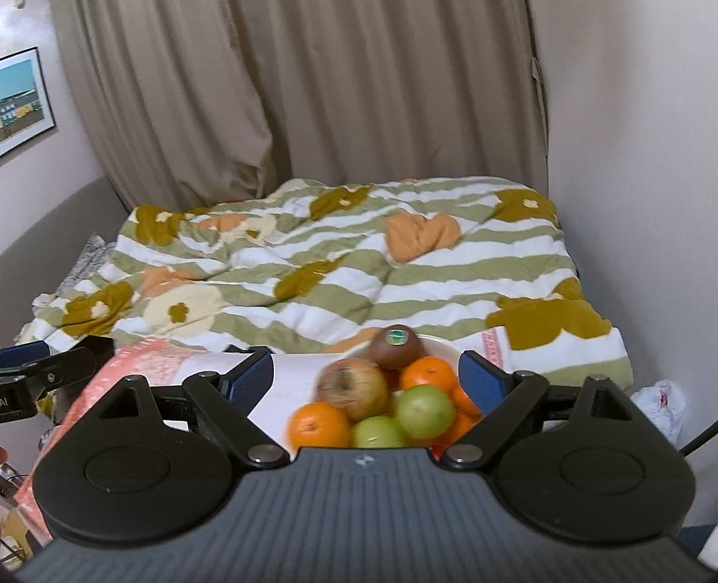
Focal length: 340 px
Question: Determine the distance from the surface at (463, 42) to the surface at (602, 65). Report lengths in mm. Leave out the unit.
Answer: 623

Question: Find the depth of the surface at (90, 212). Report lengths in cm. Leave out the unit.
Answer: 129.1

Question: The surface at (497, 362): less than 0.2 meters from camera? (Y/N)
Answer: N.

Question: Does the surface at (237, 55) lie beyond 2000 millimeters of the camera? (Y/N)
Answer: N.

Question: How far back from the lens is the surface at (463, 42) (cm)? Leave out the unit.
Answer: 96.8

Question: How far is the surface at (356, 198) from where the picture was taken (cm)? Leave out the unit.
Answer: 122.8

